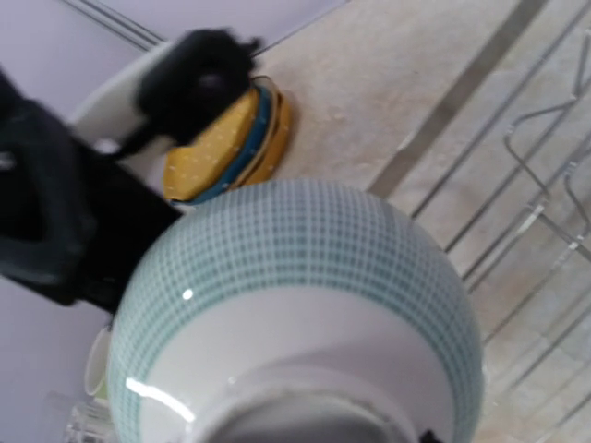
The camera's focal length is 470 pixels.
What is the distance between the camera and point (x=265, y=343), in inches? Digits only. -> 3.5
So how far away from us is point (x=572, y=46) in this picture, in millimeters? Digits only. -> 298
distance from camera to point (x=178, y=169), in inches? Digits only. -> 26.1
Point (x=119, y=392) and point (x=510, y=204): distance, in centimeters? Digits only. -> 27.1
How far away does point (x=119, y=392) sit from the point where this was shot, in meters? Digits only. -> 0.103
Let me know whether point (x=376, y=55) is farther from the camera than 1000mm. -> no
